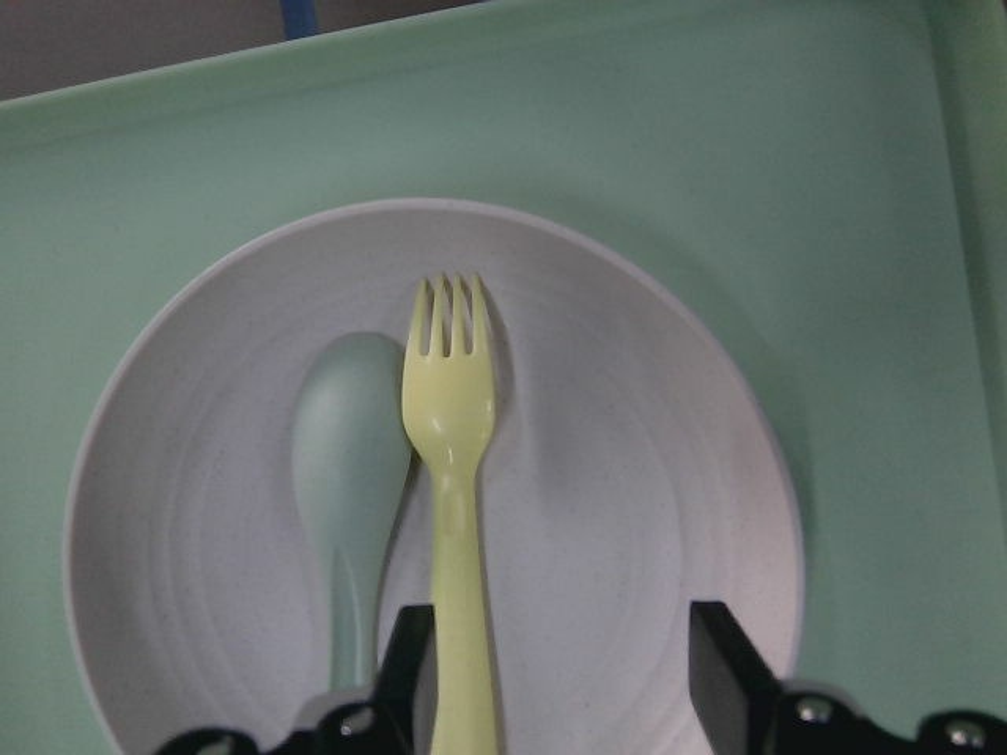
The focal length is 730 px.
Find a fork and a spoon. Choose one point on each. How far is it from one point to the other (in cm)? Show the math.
Fork: pixel (449, 408), depth ≈ 20.1 cm
Spoon: pixel (351, 447), depth ≈ 20.1 cm
Difference in the image plane ≈ 2.9 cm
Depth difference = 20.1 − 20.1 = 0.0 cm
Distance = √(difference in the image plane² + depth difference²) = √(2.9² + 0.0²) = 2.9 cm
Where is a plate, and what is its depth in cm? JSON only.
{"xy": [638, 496], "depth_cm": 21.0}
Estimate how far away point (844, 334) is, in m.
0.21
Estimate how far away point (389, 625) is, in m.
0.22
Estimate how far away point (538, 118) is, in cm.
21.5
